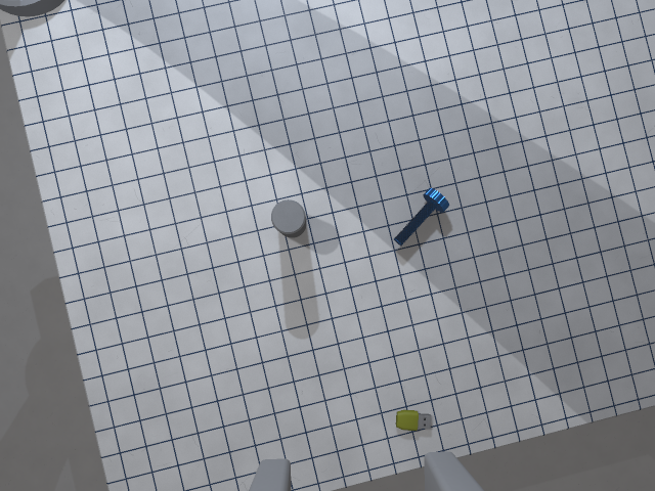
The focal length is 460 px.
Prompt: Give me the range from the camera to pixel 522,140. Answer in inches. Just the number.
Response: 16.8

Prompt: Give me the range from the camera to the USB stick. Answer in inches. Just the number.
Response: 16.0

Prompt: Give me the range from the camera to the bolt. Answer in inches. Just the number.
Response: 16.0

